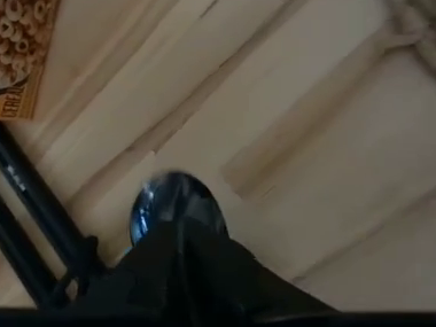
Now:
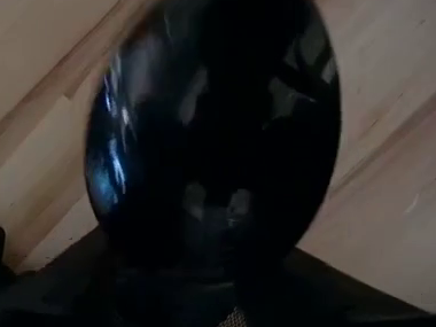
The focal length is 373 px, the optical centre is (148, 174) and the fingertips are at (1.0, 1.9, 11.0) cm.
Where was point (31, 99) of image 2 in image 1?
[131, 149]
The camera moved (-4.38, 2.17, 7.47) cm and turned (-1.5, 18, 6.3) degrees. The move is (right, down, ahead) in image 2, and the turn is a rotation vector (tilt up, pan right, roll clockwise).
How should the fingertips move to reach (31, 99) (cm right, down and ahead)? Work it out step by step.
In image 1: (131, 149)
Lens distortion: small
Corrected for the turn = (131, 149) rotated by (1.5, -18, -6.3) degrees = (4, 146)
Disparity in y = 146 - 99 = 47 px
Pixels from centre = 146 - 174 = -28 px
Depth = (focal length × move down - pixels from centre × move ahead) / disparity = (373 × 2.17 - (-28) × 7.47) / 47 = (809.41 - (-209.16)) / 47 = 1018.57 / 47 = 21.7 cm
Right of the camera = (x - centre x) × depth / focal length = (31 - 148) × 21.7 / 373 = -6.8 cm
Down from the camera = (y - centre y) × depth / focal length = (99 - 174) × 21.7 / 373 = -4.4 cm
From the fingertips = (right, down, depth) - fingertips = (-6.8, -4.4, 21.7) - (1.0, 1.9, 11.0) = (-7.8, -6.3, 10.7) cm
Between the fingers? no
